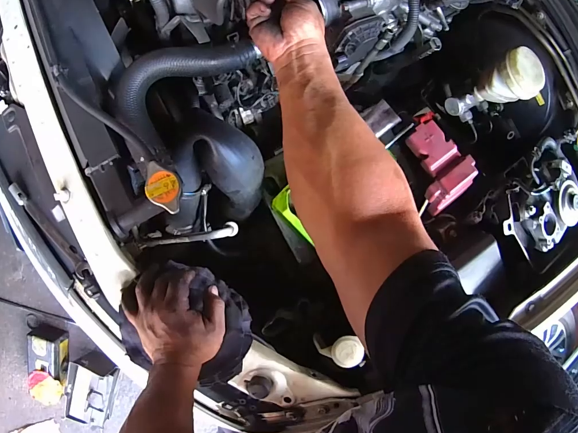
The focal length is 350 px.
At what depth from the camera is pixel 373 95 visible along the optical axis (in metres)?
0.95

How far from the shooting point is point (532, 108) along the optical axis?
517 millimetres

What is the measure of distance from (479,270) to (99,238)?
529mm

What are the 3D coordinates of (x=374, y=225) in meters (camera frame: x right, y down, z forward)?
(0.071, 0.007, 0.288)

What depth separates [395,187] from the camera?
0.31 m

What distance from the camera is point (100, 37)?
0.42 metres

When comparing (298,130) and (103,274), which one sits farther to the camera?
(103,274)

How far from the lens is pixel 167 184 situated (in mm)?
386

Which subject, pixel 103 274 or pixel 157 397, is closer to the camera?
pixel 157 397

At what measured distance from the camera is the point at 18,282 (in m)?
1.42

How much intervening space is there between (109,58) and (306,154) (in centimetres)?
35.1

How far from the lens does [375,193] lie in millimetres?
303

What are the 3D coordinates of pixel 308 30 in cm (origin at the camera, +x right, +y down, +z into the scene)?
(2.9, -21.5, 37.0)

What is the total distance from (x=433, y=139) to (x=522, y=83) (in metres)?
0.19

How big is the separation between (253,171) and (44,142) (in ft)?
1.05

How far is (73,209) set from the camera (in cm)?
42.4

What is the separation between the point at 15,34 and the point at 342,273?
632 mm

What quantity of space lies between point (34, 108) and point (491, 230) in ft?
2.37

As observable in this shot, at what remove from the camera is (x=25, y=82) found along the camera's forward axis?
415 mm

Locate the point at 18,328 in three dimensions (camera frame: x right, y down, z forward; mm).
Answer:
(-1413, 613, 1404)
